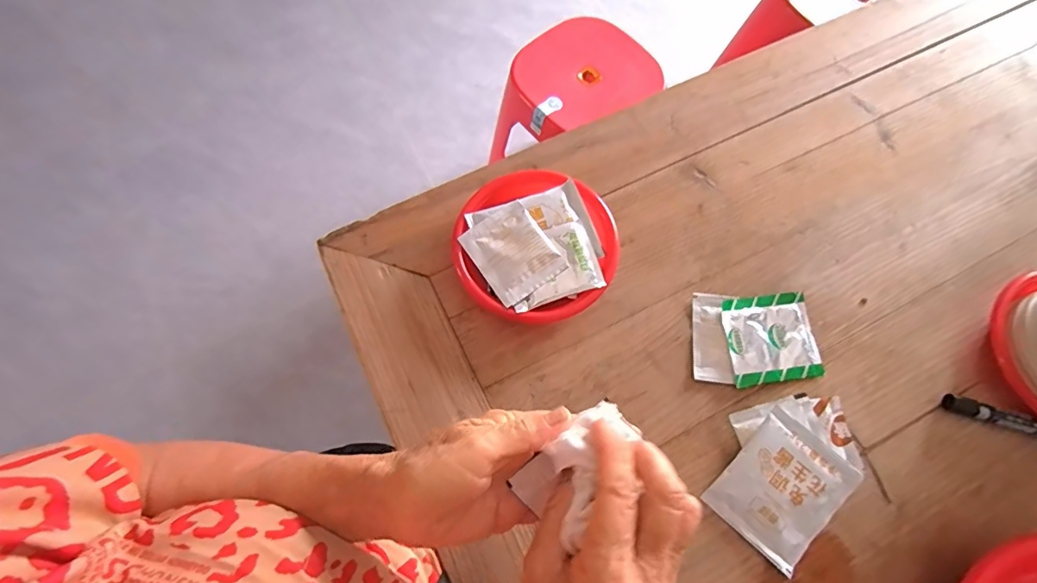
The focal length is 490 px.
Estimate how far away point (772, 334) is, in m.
0.413
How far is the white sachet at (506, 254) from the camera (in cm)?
42.7
